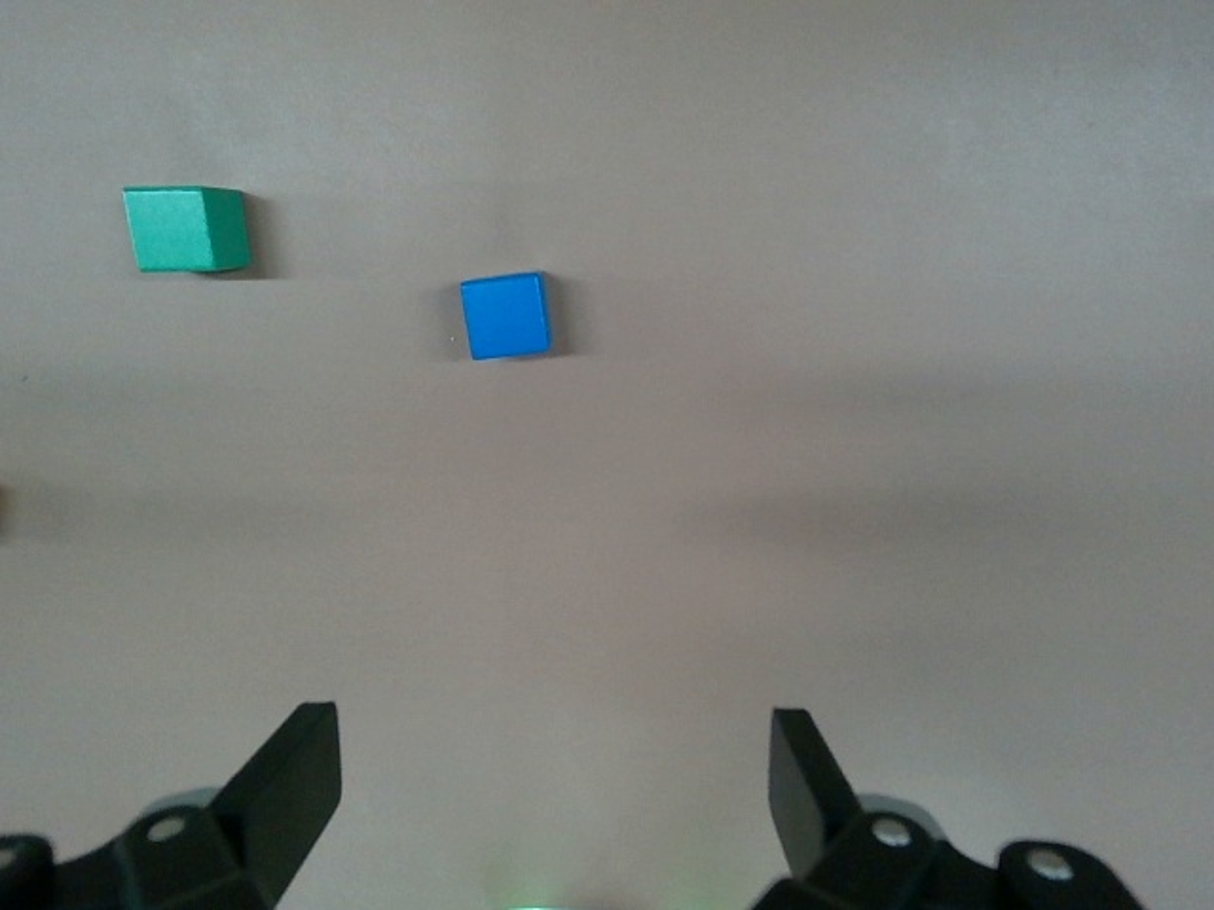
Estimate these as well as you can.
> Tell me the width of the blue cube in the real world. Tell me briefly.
The true width of the blue cube is 0.053 m.
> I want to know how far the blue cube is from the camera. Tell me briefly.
From the lens, the blue cube is about 0.463 m away.
